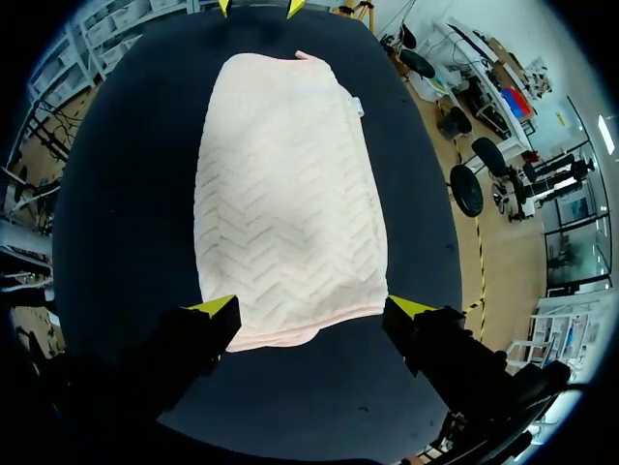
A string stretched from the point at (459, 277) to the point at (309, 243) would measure 10 in.
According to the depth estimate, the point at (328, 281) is 7 in from the camera.
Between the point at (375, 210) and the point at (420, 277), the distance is 4 in.
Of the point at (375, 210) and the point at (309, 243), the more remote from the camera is the point at (375, 210).
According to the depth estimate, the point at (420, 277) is 9 in from the camera.
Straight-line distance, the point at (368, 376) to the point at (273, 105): 14 in.
